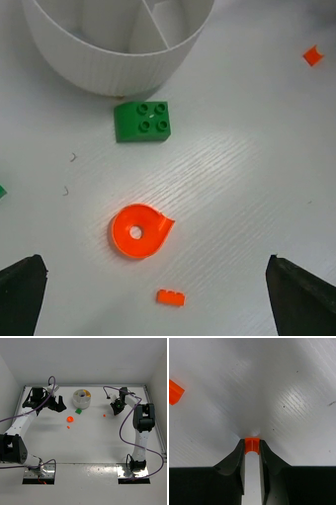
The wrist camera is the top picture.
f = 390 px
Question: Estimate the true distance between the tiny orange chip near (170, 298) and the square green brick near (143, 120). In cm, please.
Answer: 16.1 cm

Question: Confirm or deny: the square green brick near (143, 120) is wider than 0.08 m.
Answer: Nope

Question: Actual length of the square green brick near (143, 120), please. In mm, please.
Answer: 50 mm

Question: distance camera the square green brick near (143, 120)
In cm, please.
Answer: 34.5 cm

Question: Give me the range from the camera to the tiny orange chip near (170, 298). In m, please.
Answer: 0.348 m

